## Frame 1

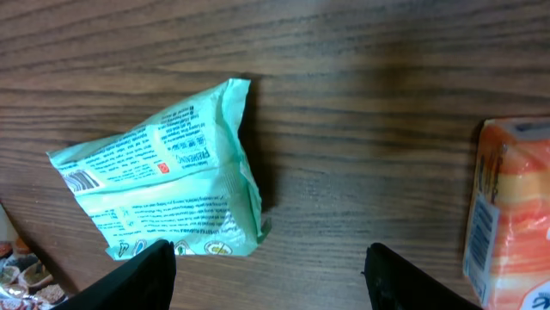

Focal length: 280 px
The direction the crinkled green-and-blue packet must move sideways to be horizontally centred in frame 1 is right.
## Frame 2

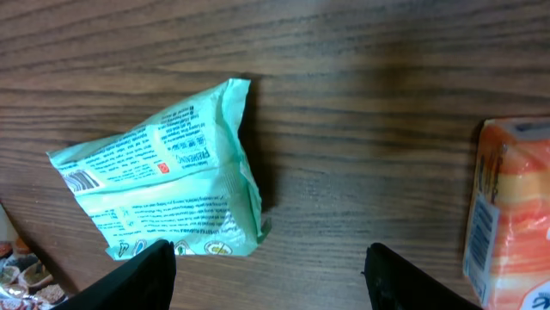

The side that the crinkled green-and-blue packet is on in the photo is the left.
